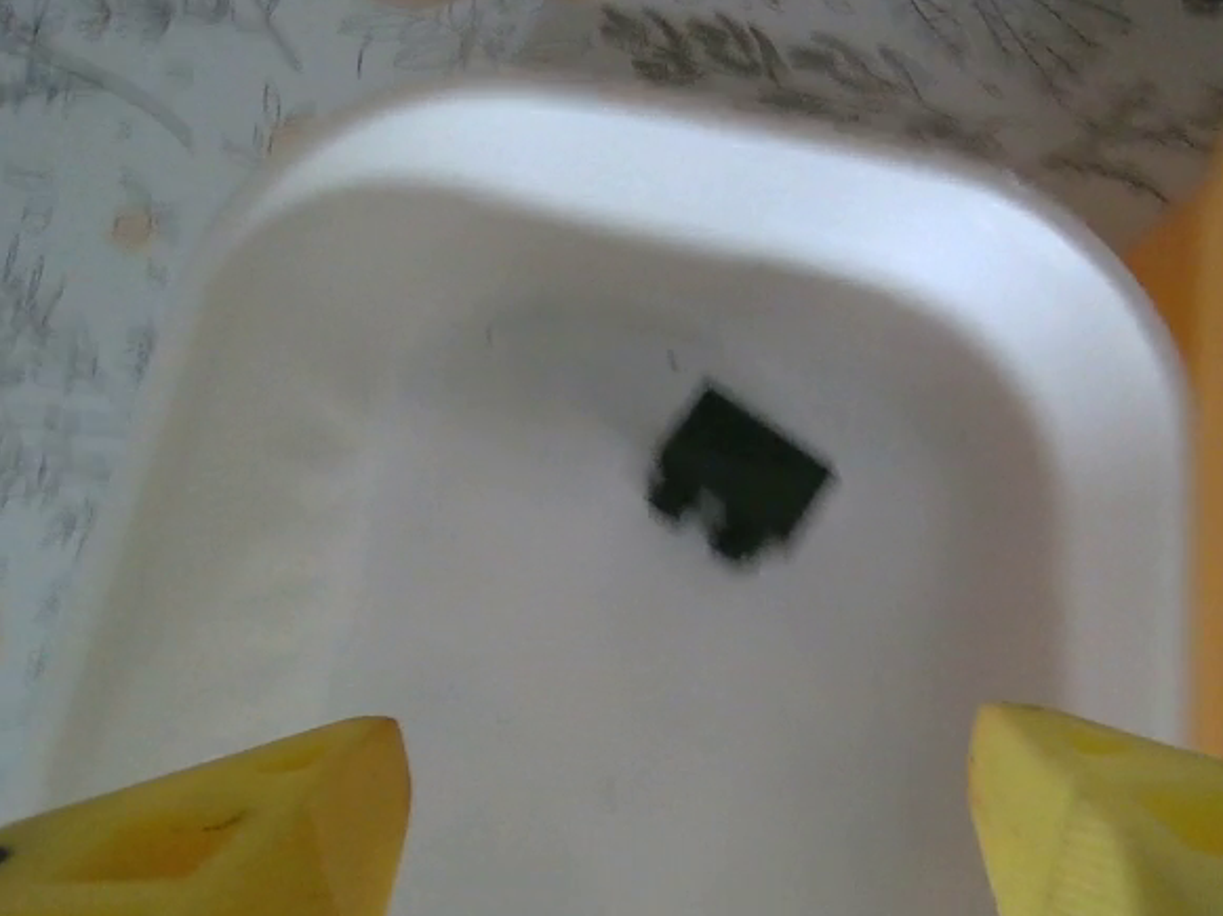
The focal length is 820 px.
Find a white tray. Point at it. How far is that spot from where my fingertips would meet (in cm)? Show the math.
Where the fingertips would meet: at (688, 752), depth ≈ 9.4 cm
White tray: at (1003, 306), depth ≈ 14.9 cm
Ahead = object depth - fingertip depth = 14.9 - 9.4 = 5.5 cm
Right of the fingertips ≈ 5.9 cm
Down from the fingertips ≈ -6.1 cm
Straight-line distance = sqrt(ahead^2 + right^2 + down^2) = sqrt(5.5^2 + 5.9^2 + (-6.1)^2) = 10.1 cm
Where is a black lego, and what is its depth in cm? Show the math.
Position in the image: (735, 470)
Edges: (669, 436), (801, 526)
Apparent size = sqrt((801 - 669)^2 + (526 - 436)^2) = 160 px
Real size ≈ 3.0 cm
Distance from the camera = focal length * real size / apparent size = 820 * 3.0 / 160 = 15.4 cm
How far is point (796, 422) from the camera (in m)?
0.19
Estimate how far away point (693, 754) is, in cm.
17.3
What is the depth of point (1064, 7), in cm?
21.9
